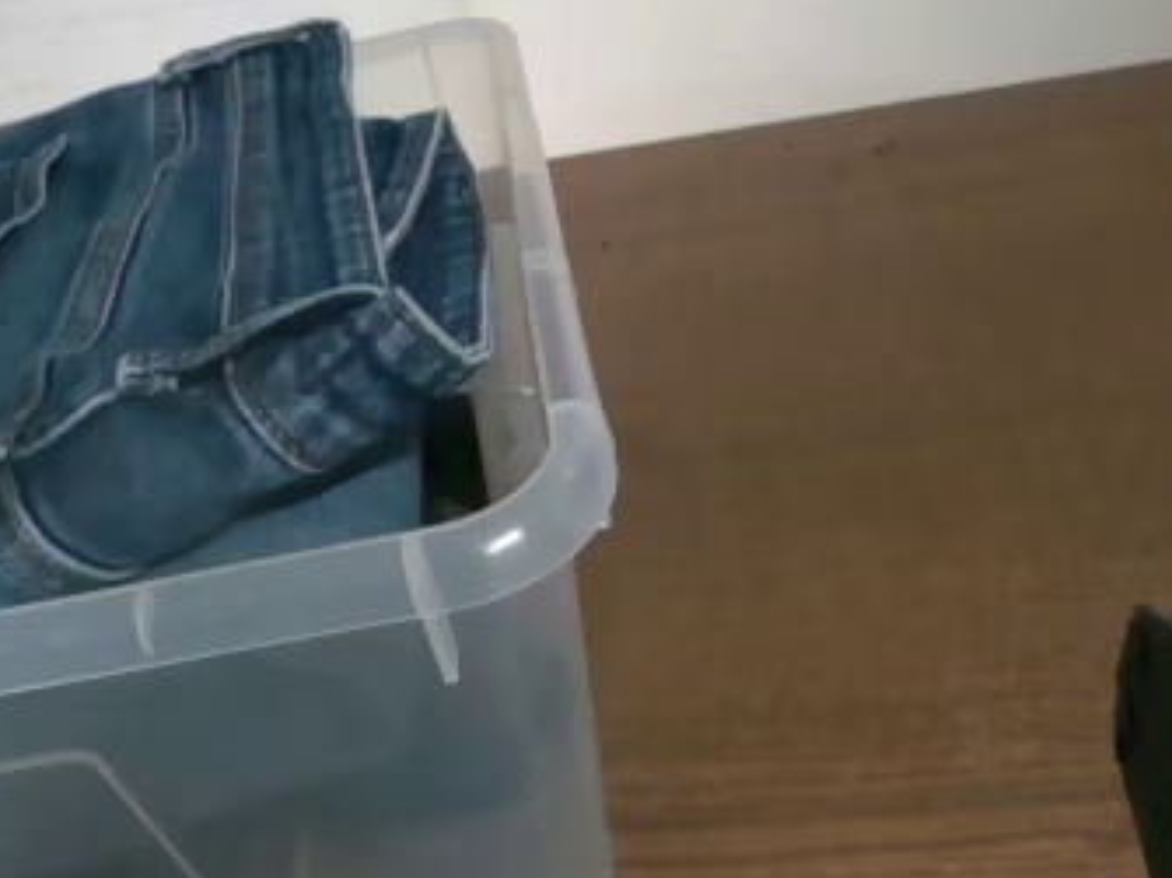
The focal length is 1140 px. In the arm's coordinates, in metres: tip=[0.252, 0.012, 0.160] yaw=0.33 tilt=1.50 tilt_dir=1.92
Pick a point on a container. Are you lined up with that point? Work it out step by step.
Container: pixel (526, 494)
Where the gripper would land if it went straight down: below the picture
Gap right in the picture ≈ -0.001 m
Gap up in the picture ≈ 0.073 m
Picture right, in the arm's axes = (cos(yaw), sin(yaw)) = (cos(0.33), sin(0.33)) = (0.946, 0.324)
Picture up, in the arm's axes = (-sin(yaw), cos(yaw)) = (-0.324, 0.946)
Move = gap right · picture right + gap up · picture up = -0.001 · (0.946, 0.324) + 0.073 · (-0.324, 0.946) = (-0.025, 0.069) m
New position = tip + move = (0.252, 0.012) + (-0.025, 0.069) = (0.227, 0.081) m
Length of the move = √((-0.025)² + 0.069²) = 0.073 m
Lined up (within 0.02 m)? 0.073 ≥ 0.02, so no
